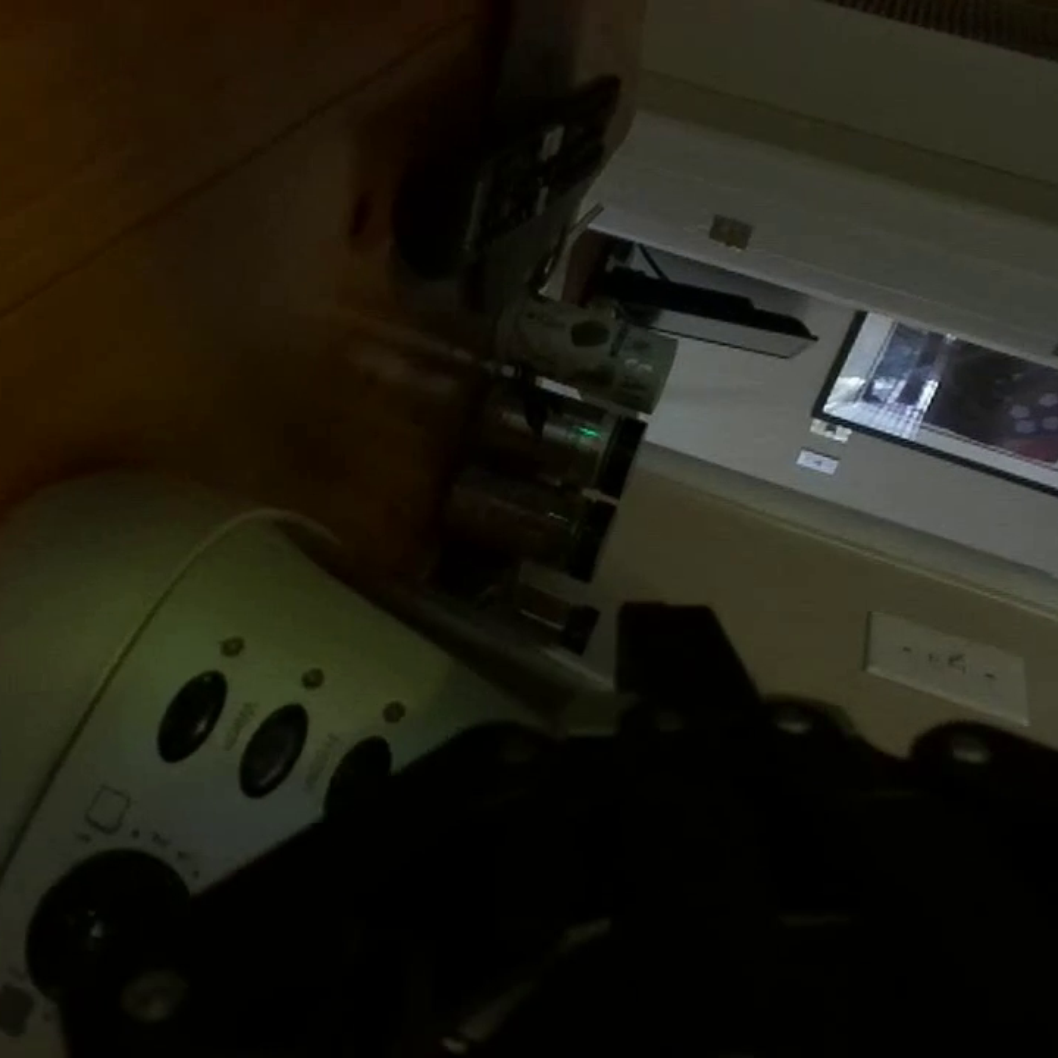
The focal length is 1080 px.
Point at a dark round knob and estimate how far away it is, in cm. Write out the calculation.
Pixel: (194, 710)
Edge pixels: (167, 760), (215, 670)
Size in pixels = sqrt((215 - 167)^2 + (760 - 670)^2) = 102 px
Real size: about 1.7 cm
Depth = focal length * real size / size in pixels = 1080 * 1.7 / 102 = 18.0 cm
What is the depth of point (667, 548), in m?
0.826
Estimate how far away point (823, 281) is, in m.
1.661
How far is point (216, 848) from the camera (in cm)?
17.7
